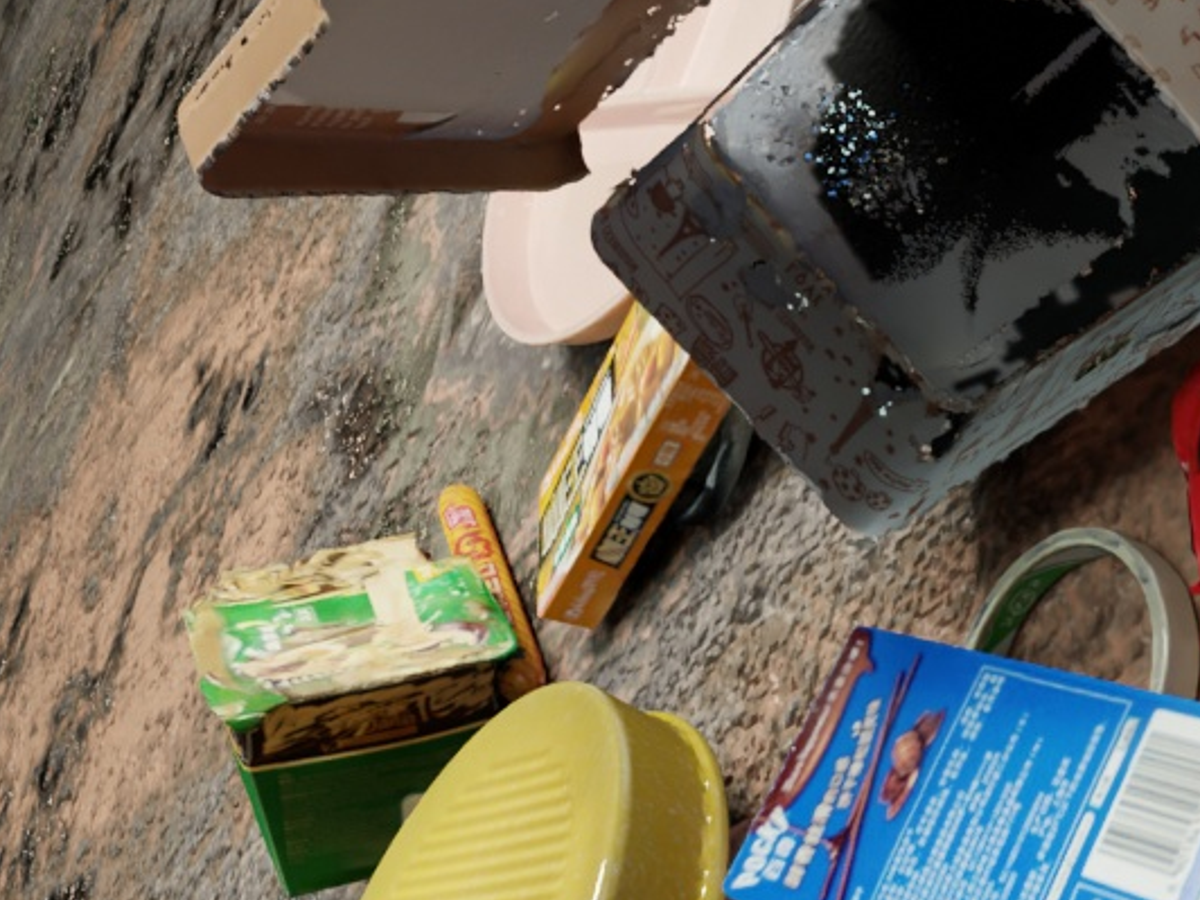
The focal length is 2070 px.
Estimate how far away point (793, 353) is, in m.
0.732
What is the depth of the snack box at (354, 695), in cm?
83.2
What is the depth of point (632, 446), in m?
0.767
